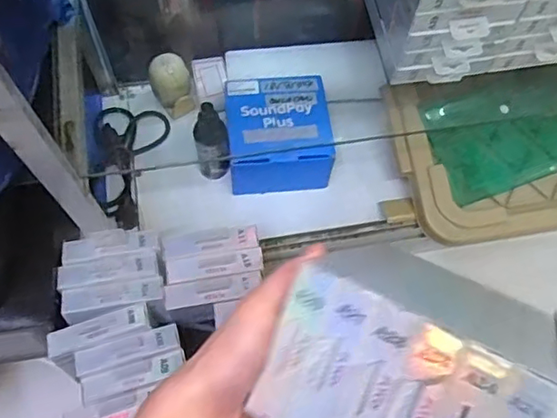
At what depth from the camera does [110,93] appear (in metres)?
0.833

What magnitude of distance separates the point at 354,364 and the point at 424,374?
39 mm

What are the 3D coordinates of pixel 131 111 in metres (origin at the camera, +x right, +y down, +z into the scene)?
(-0.212, -0.142, 0.835)

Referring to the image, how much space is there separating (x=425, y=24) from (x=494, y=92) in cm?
29.9

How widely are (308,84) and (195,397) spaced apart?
19.70 inches

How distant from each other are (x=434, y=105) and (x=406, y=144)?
61mm

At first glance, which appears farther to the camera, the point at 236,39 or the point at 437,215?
the point at 236,39

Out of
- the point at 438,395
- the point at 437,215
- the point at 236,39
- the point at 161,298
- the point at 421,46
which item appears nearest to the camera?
the point at 438,395

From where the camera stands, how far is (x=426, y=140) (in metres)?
0.744

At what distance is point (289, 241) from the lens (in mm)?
744

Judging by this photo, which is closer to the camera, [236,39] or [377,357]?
[377,357]

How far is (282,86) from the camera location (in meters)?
0.749

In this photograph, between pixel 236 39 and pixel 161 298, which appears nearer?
pixel 161 298

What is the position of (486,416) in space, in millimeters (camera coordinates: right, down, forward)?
(111, 110, 310)

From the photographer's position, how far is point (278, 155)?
71.0cm

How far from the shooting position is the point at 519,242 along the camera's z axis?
2.652ft

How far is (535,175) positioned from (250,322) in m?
0.562

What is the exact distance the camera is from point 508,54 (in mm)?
567

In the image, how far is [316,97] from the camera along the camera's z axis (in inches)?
29.11

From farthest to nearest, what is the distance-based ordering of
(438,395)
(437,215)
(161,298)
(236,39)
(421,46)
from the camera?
(236,39), (437,215), (161,298), (421,46), (438,395)

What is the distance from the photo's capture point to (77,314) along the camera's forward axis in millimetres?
594

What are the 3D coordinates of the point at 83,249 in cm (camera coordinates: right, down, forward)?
(-20.7, 4.3, 61.8)

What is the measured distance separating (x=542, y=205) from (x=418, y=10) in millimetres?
384
